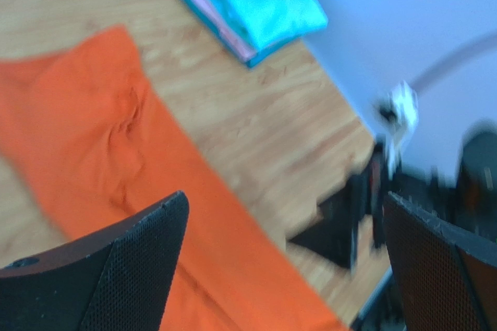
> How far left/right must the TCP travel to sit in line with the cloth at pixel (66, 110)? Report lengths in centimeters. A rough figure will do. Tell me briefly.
About 29 cm to the left, I think.
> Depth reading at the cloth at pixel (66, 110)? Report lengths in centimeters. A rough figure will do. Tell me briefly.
44 cm, roughly.
